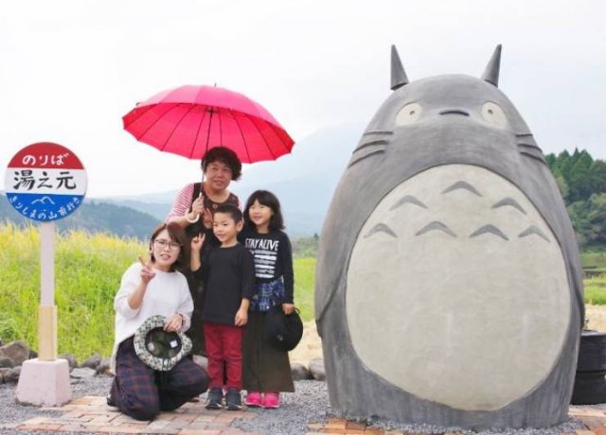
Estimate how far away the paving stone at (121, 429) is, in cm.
455.1
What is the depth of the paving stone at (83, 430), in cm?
459.0
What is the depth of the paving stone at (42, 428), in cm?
459.0
